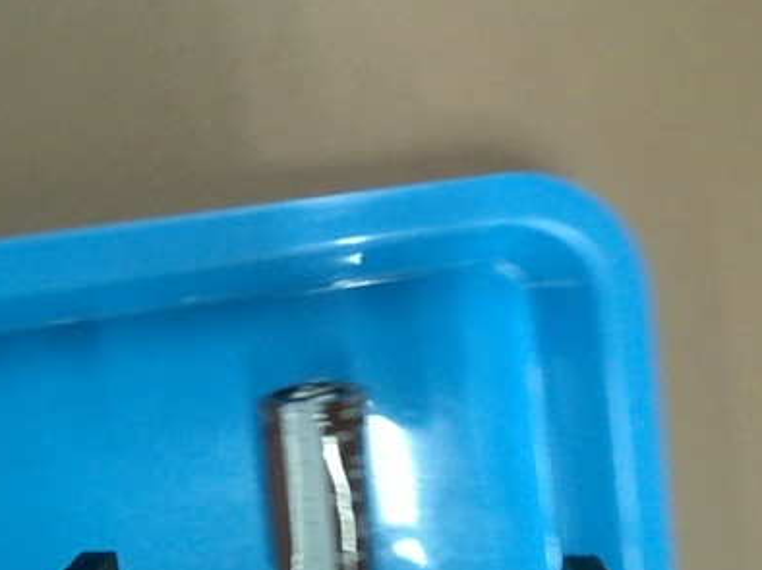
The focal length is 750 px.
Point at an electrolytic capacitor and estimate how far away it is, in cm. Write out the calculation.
Position in the image: (314, 420)
Edges: (273, 506), (366, 501)
Size in pixels = √((366 - 273)² + (506 - 501)²) = 93 px
True size ≈ 2.5 cm
Distance = focal length · true size / size in pixels = 750 · 2.5 / 93 = 20.2 cm
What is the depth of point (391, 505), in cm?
22.9
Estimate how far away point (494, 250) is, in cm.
21.4
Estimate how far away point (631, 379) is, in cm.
20.5
